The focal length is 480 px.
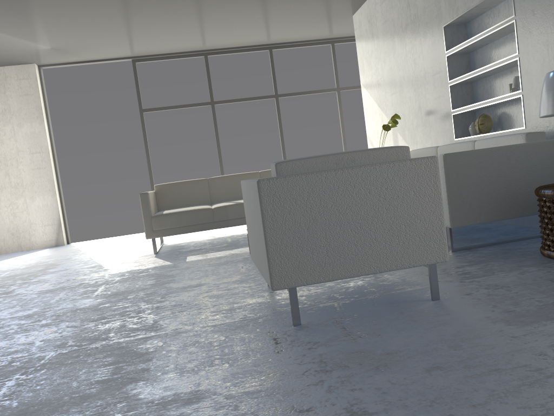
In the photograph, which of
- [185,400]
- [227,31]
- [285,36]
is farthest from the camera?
[285,36]

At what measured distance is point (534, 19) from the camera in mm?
3066

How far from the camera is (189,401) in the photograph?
1363 mm

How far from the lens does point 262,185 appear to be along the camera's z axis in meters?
1.84

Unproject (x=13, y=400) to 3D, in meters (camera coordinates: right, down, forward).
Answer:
(-0.85, 0.62, 1.54)

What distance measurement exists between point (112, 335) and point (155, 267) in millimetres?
1676

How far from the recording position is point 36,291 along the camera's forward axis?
341cm

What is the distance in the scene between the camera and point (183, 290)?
9.27 feet

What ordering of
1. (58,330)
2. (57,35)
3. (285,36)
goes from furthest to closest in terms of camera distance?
1. (285,36)
2. (57,35)
3. (58,330)

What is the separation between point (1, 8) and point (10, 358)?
3.94 m

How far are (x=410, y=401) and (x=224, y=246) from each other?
3.36m

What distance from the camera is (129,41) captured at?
608 cm

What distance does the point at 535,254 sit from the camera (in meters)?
2.56

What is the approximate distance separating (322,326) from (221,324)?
462mm

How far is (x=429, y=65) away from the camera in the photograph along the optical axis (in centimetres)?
447

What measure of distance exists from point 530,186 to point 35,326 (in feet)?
9.43

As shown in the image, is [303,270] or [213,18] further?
[213,18]

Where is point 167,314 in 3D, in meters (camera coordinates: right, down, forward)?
(-0.53, 0.52, 2.32)

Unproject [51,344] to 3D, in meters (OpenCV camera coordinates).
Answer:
(-0.98, 0.59, 2.09)

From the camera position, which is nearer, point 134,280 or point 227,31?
point 134,280

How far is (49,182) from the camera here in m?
6.60

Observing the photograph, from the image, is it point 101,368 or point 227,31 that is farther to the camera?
point 227,31

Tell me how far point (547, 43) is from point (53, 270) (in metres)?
4.26
